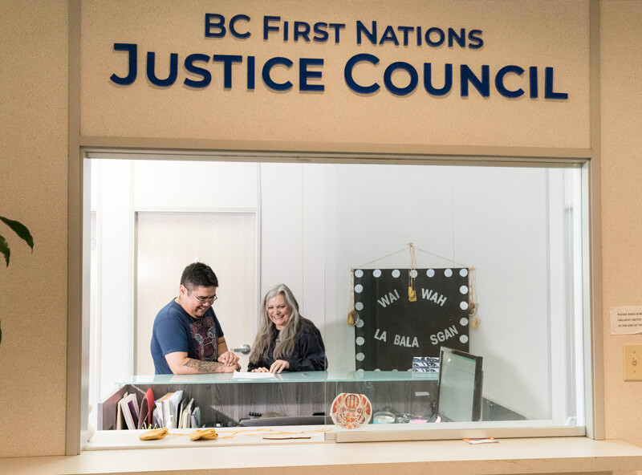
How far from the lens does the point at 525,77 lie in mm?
2195

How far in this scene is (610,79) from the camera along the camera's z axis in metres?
2.23

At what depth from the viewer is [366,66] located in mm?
2139

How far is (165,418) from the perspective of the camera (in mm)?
3029

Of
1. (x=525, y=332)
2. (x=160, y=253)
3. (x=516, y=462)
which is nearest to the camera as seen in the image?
(x=516, y=462)

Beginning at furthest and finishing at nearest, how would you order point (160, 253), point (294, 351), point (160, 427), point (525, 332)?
point (160, 253)
point (294, 351)
point (160, 427)
point (525, 332)

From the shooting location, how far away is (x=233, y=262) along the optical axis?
4.85 m

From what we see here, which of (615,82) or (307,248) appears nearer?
(615,82)

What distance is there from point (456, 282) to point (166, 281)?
3.12 meters

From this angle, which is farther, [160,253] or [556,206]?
[160,253]

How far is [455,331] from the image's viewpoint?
89.2 inches

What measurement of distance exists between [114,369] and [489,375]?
3379mm

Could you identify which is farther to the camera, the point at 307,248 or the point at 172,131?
the point at 307,248

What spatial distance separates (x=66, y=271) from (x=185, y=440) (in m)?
0.75

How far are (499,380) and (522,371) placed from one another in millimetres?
104

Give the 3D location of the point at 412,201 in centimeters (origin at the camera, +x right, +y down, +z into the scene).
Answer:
(35, -14, 227)

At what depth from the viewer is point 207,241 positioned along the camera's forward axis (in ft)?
15.9

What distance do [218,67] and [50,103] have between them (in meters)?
0.59

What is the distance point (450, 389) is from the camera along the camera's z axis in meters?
2.23

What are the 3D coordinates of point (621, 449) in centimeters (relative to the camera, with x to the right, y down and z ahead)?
(106, 75, 205)

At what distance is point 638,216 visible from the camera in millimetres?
2227

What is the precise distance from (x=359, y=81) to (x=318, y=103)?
17 cm

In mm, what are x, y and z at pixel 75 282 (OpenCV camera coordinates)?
(-846, 153, 2006)
